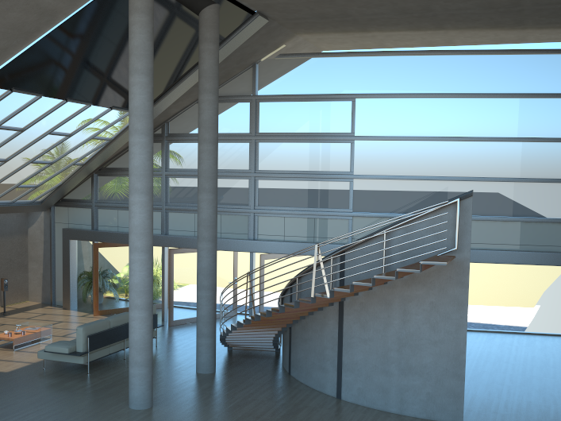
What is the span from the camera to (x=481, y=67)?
622 inches

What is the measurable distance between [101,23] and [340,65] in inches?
247

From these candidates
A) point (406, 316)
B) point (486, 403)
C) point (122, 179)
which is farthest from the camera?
point (122, 179)

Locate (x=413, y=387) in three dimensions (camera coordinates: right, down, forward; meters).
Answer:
(2.11, 2.81, 11.04)

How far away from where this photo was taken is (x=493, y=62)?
15.7m

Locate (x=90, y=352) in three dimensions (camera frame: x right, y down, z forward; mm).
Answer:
(-3629, 2703, 13422)

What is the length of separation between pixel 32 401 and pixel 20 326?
16.1 ft

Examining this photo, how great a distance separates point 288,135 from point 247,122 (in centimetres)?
110

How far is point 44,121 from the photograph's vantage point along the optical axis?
1474cm

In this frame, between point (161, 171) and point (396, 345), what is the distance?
363 inches

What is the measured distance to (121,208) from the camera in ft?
62.4

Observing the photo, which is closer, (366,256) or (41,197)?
(366,256)

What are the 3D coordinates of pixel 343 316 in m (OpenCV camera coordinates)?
(1.08, 1.80, 11.85)

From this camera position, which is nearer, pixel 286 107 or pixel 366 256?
pixel 366 256

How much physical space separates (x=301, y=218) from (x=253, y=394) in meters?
5.69

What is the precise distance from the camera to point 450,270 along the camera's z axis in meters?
10.7

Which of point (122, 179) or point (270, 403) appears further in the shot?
point (122, 179)

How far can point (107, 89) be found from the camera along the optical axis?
48.1 ft

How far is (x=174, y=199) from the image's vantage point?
18.2 metres

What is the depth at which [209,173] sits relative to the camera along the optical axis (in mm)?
13300

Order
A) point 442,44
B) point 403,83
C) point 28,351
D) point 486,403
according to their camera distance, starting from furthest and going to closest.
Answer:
point 442,44, point 403,83, point 28,351, point 486,403

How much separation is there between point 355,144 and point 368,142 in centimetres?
32

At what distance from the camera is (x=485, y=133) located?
1580cm
